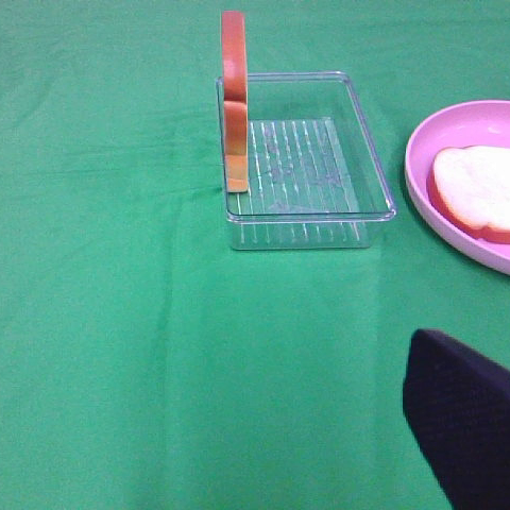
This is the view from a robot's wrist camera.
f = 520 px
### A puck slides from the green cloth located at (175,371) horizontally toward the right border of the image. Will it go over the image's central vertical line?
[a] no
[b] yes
[b] yes

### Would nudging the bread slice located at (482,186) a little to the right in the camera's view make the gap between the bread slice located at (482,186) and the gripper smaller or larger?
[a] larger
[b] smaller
[a] larger

